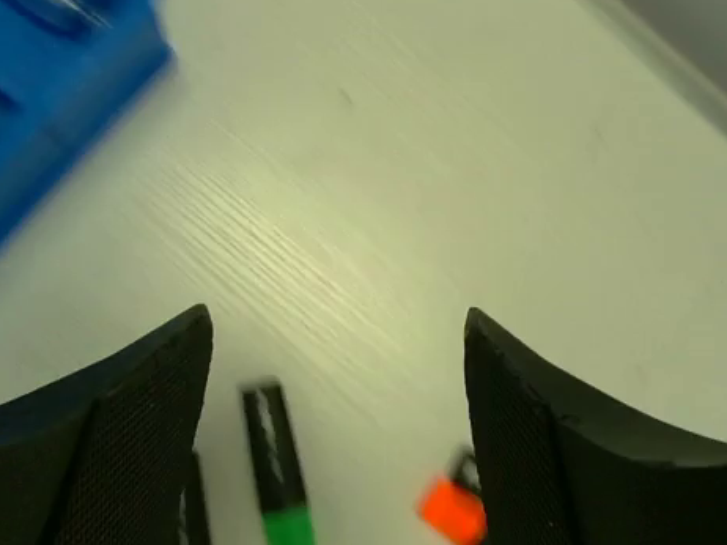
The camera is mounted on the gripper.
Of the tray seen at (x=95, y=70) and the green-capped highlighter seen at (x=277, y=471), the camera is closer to the tray.
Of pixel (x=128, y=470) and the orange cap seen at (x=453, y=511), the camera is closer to pixel (x=128, y=470).
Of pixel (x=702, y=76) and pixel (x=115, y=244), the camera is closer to pixel (x=115, y=244).
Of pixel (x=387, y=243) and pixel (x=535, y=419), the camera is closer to pixel (x=535, y=419).
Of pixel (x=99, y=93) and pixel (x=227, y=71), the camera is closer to pixel (x=99, y=93).
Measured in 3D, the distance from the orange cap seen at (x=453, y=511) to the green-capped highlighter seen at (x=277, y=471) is 0.11 m.
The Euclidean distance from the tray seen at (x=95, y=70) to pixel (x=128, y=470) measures 0.24 m.
